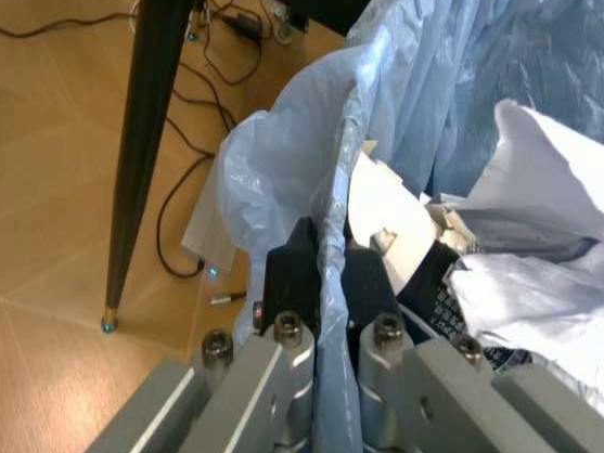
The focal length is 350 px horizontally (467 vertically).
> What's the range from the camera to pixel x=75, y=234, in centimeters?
81.8 cm
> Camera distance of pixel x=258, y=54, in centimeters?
127.8 cm
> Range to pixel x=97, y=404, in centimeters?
71.4 cm
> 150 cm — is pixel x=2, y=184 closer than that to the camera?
yes
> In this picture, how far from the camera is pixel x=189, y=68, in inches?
44.6 in
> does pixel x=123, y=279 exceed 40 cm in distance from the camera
yes
